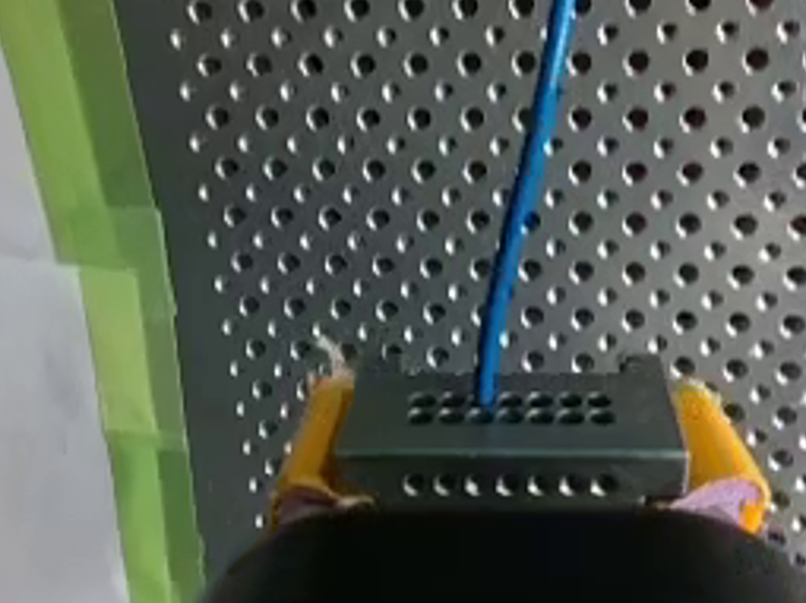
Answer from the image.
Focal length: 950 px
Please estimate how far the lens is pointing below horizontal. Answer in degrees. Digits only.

61

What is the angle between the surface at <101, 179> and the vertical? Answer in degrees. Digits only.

89

